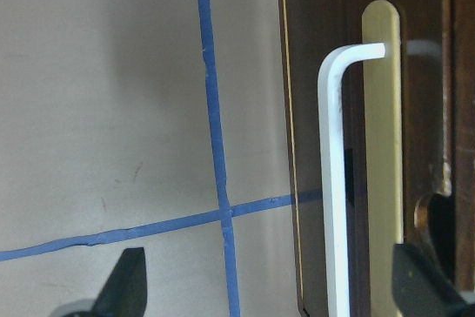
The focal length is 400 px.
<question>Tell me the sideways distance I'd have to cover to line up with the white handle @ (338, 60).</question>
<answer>right by 0.037 m</answer>
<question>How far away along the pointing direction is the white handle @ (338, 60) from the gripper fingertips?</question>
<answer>0.043 m</answer>
